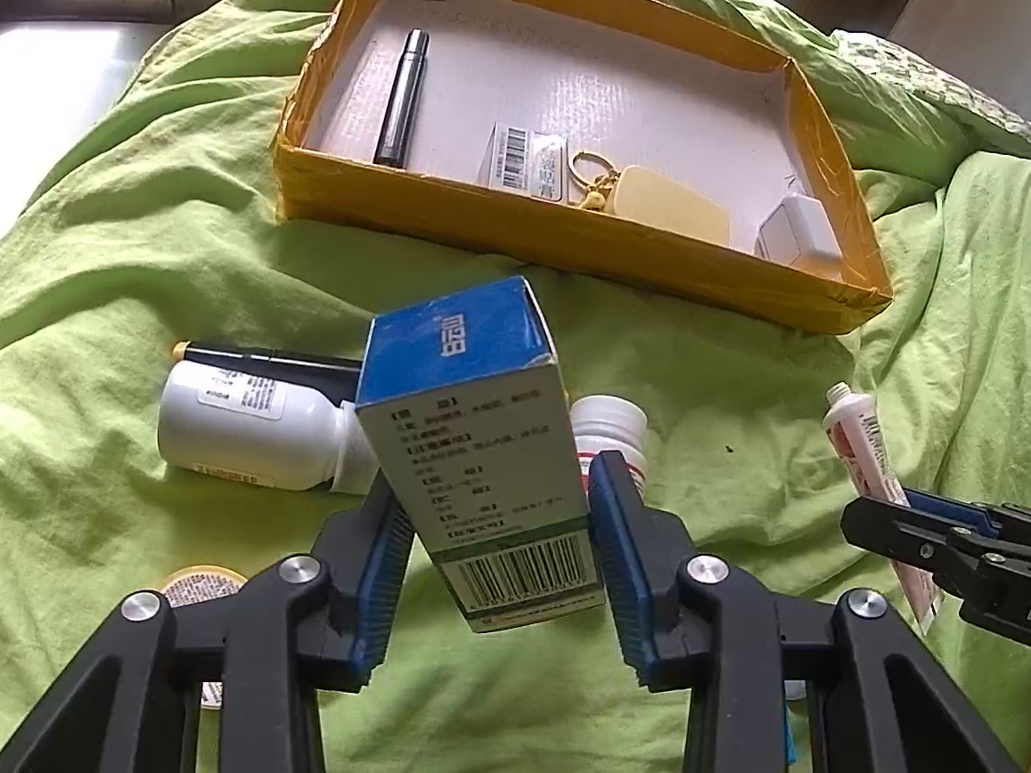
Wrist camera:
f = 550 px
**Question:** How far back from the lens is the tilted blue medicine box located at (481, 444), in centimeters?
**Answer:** 8.7 cm.

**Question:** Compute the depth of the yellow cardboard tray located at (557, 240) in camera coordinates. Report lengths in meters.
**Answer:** 0.221 m.

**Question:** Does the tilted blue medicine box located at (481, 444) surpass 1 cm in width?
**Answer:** Yes.

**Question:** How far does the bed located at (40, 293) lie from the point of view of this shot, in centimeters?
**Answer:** 15.7 cm.

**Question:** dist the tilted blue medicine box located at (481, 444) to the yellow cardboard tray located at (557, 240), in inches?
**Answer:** 5.8 in.

